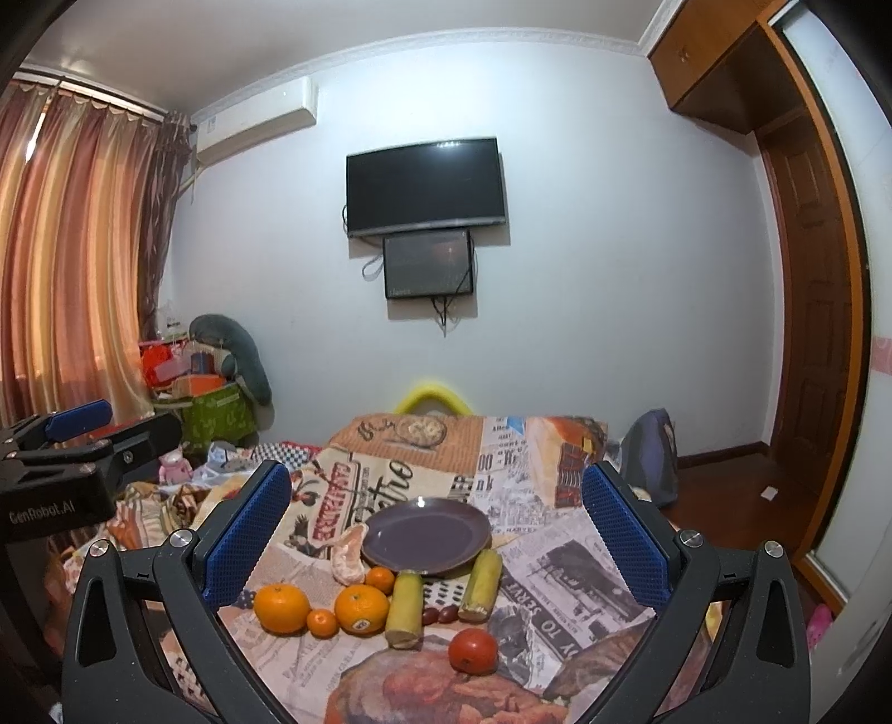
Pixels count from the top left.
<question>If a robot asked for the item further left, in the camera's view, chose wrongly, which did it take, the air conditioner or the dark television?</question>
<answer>The dark television.</answer>
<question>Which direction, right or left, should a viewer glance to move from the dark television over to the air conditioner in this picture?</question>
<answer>Left.</answer>
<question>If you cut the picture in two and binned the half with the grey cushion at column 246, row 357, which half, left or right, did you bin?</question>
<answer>Left.</answer>
